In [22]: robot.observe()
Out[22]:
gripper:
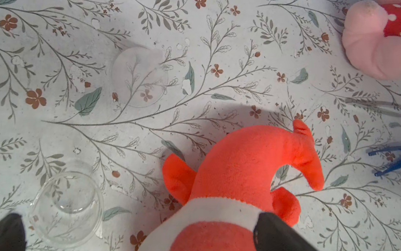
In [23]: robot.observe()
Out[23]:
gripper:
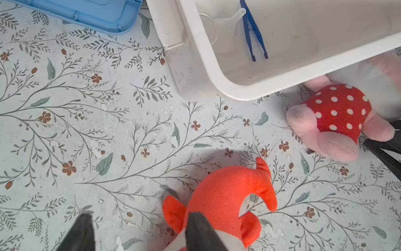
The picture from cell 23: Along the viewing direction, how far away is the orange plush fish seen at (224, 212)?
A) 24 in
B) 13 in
B
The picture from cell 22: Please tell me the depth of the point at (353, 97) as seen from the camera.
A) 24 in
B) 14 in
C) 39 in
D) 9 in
B
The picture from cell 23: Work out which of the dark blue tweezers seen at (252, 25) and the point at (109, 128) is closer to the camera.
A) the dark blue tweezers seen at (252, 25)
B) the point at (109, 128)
B
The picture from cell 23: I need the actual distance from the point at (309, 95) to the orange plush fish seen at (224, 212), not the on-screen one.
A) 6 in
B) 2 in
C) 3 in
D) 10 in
D
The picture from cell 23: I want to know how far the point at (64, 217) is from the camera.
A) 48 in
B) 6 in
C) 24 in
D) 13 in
D
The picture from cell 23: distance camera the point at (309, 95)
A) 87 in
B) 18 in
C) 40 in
B
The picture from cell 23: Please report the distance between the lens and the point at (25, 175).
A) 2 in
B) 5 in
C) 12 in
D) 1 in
C
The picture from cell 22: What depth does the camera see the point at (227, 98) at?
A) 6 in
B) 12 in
B
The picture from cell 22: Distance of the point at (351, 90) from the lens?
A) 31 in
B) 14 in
B
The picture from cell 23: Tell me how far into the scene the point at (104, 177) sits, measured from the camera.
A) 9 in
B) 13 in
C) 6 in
B
